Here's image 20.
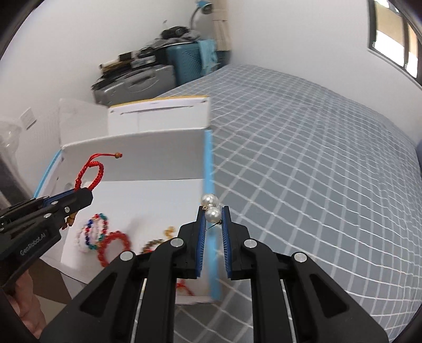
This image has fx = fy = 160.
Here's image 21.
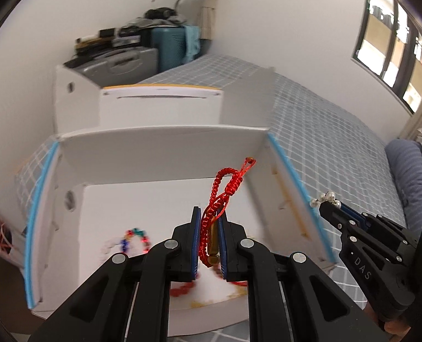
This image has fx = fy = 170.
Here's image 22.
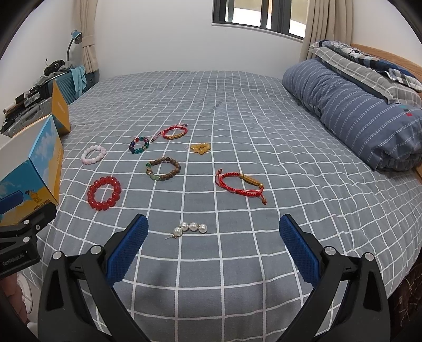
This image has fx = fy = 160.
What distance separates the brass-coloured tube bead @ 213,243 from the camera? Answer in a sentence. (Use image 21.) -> The brass-coloured tube bead @ 213,243 sits about 10.0 cm away.
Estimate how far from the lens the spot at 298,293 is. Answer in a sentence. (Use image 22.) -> It's roughly 13.4 cm from the lens.
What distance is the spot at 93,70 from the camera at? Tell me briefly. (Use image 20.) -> Looks like 57.9 cm.
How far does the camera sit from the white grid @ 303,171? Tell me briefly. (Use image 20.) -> Maybe 35.0 cm.
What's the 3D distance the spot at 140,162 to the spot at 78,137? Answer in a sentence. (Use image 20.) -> My estimate is 21.3 cm.
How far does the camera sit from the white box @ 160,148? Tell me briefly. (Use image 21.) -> Estimated at 23.8 cm.
